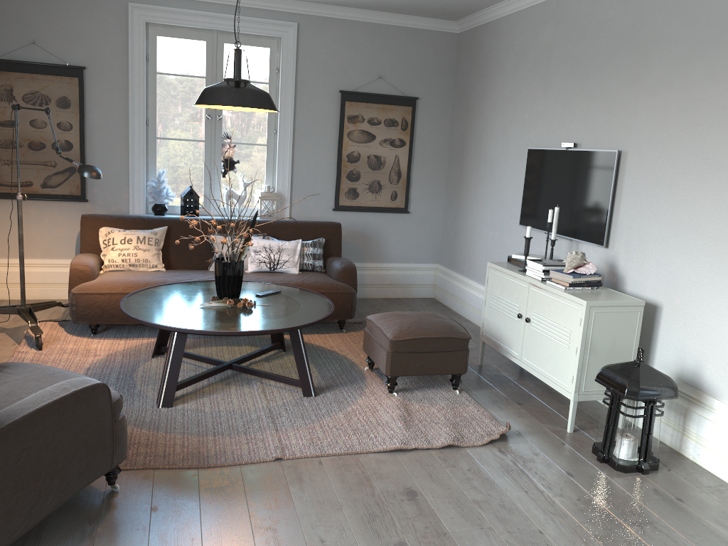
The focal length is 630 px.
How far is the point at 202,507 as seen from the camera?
258 cm

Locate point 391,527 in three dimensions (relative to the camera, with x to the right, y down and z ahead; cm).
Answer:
(11, 103, 253)

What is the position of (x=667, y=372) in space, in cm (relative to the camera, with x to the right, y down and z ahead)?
(169, 57, 350)

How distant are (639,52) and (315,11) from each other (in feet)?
10.0

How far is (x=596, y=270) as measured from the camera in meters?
3.72

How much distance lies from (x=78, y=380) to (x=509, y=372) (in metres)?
2.97

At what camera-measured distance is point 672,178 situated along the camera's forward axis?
3.48 meters

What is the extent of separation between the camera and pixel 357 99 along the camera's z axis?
5.97 metres

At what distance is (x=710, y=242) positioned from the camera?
3.23m

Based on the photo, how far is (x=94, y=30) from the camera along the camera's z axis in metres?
5.29

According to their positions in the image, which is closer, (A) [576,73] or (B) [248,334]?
(B) [248,334]

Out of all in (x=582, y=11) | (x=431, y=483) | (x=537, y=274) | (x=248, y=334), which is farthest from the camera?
(x=582, y=11)

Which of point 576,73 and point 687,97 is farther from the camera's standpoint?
point 576,73

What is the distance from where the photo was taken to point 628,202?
3817 mm

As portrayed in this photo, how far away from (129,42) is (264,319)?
315 cm

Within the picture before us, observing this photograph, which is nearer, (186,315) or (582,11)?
(186,315)

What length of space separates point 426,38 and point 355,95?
91cm

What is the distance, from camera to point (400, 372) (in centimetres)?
379

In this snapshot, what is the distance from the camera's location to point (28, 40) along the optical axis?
5172mm

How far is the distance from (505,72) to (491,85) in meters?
0.24

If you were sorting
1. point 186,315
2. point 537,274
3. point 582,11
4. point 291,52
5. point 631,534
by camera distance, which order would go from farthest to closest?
point 291,52
point 582,11
point 537,274
point 186,315
point 631,534

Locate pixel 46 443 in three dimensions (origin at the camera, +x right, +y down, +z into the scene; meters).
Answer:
(-1.11, 0.61, 2.20)

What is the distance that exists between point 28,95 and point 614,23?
14.8ft
